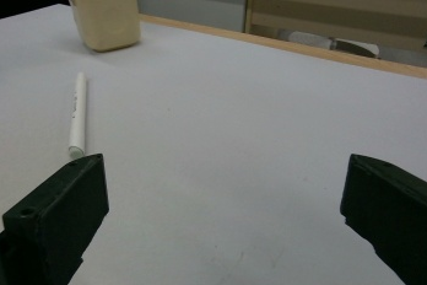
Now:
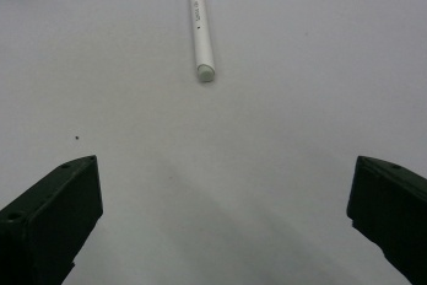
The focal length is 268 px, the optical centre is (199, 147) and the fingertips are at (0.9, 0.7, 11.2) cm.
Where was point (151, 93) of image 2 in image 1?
[26, 177]
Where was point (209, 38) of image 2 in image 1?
[83, 124]
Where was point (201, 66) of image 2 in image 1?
[71, 148]
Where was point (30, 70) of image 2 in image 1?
out of view
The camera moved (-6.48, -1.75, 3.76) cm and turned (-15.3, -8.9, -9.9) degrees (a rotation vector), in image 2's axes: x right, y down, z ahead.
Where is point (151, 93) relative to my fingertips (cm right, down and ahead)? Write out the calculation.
Same point in image 1: (26, 177)
Lens distortion: small
Corrected for the turn = (26, 177) rotated by (15.3, 8.9, 9.9) degrees = (81, 81)
Disparity in x = 81 - 151 = -70 px
Pixels from centre = 81 - 199 = -118 px
Depth = (focal length * move right - pixels from centre * move ahead) / disparity = (268 * (-6.48) - (-118) * 3.76) / (-70) = (-1736.64 - (-443.68)) / (-70) = -1292.96 / (-70) = 18.5 cm
Right of the camera = (x - centre x) * depth / focal length = (151 - 199) * 18.5 / 268 = -3.3 cm
Down from the camera = (y - centre y) * depth / focal length = (93 - 147) * 18.5 / 268 = -3.7 cm
From the fingertips = (right, down, depth) - fingertips = (-3.3, -3.7, 18.5) - (0.9, 0.7, 11.2) = (-4.2, -4.4, 7.3) cm
Between the fingers? no
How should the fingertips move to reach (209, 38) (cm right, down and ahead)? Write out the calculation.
Same point in image 1: (83, 124)
Lens distortion: small
Corrected for the turn = (83, 124) rotated by (15.3, 8.9, 9.9) degrees = (135, 35)
Disparity in x = 135 - 209 = -74 px
Pixels from centre = 135 - 199 = -64 px
Depth = (focal length * move right - pixels from centre * move ahead) / disparity = (268 * (-6.48) - (-64) * 3.76) / (-74) = (-1736.64 - (-240.64)) / (-74) = -1496 / (-74) = 20.2 cm
Right of the camera = (x - centre x) * depth / focal length = (209 - 199) * 20.2 / 268 = 0.8 cm
Down from the camera = (y - centre y) * depth / focal length = (38 - 147) * 20.2 / 268 = -8.2 cm
From the fingertips = (right, down, depth) - fingertips = (0.8, -8.2, 20.2) - (0.9, 0.7, 11.2) = (-0.1, -8.9, 9.0) cm
Between the fingers? no
